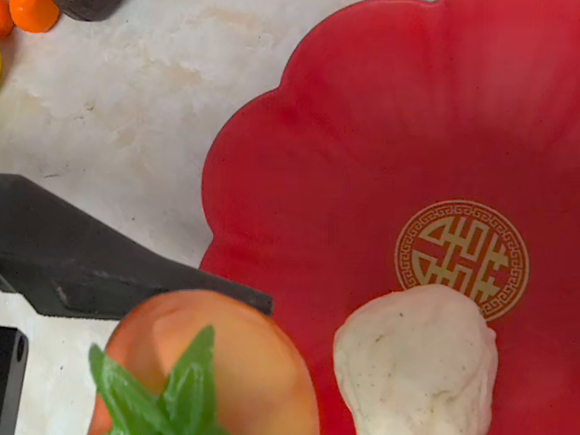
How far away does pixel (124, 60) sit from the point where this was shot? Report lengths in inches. 16.9 inches
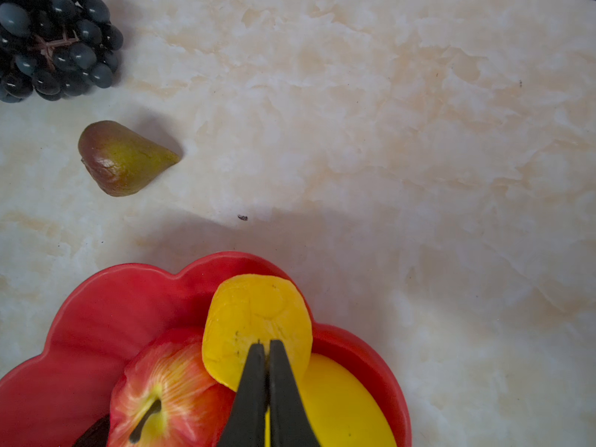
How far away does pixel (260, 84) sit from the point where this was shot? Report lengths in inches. 8.7 inches
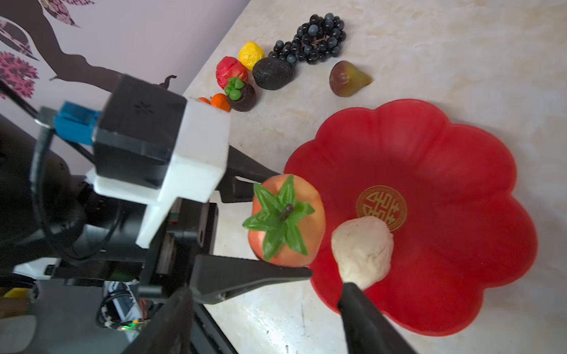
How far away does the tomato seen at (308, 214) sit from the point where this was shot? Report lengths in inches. 5.6 inches
